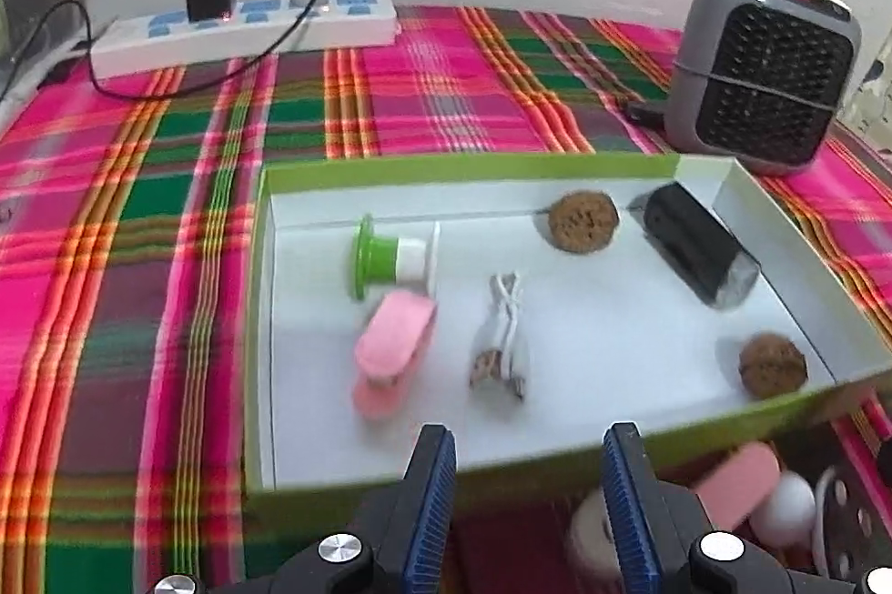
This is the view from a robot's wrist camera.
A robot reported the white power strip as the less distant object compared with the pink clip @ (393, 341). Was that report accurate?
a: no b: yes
a
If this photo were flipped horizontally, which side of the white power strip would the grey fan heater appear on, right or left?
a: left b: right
a
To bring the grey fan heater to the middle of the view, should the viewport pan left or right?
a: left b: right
b
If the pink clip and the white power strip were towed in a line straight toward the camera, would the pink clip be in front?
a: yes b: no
a
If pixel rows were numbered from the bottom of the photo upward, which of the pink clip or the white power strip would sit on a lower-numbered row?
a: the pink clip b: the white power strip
a
